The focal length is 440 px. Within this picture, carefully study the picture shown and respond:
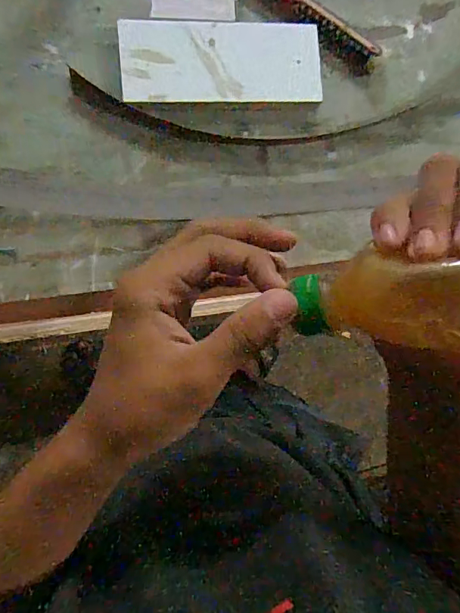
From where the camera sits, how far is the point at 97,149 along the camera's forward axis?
1.615 feet

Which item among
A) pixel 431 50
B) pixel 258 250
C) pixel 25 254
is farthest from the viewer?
pixel 431 50

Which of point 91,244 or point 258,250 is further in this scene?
point 91,244

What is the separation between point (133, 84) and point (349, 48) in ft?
0.86

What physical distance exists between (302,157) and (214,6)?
19.8 centimetres

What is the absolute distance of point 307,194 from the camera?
53.4cm

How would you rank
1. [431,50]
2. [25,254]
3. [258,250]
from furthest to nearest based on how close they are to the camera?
[431,50] → [25,254] → [258,250]

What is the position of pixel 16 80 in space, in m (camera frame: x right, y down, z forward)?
(-0.237, -0.251, 0.489)

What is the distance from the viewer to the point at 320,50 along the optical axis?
52.6cm

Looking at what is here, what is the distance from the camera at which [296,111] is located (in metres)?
0.52

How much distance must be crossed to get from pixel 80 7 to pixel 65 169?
19.0 centimetres

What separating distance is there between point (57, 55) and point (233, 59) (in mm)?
197

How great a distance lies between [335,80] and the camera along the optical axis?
21.01 inches

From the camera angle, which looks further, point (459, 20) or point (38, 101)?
point (459, 20)

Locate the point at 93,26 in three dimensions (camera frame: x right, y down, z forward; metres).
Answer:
(-0.156, -0.319, 0.502)

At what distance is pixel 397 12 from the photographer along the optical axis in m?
0.56

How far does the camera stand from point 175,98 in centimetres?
50.0

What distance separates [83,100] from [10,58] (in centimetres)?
9.1

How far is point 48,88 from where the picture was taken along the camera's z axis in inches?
19.36

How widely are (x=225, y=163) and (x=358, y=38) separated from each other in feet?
0.73

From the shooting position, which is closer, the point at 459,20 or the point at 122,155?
the point at 122,155

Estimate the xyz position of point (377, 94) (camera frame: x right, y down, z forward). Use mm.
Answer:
(185, -265, 552)

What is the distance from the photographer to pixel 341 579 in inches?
9.70
